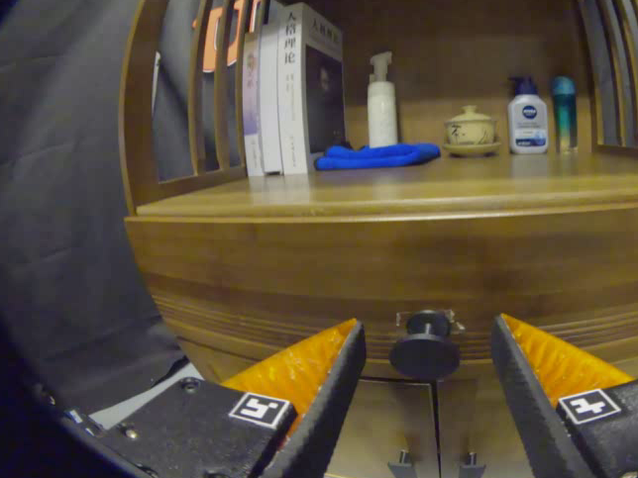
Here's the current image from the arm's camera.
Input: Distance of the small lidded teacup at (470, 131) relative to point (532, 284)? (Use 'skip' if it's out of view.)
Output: 12.5 in
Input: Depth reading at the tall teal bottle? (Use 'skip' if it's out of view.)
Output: 13.3 in
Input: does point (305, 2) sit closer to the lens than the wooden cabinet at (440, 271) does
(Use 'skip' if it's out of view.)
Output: no
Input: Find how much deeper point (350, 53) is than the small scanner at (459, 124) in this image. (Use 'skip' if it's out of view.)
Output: skip
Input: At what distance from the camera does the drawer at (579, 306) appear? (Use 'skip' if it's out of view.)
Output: 5.8 in
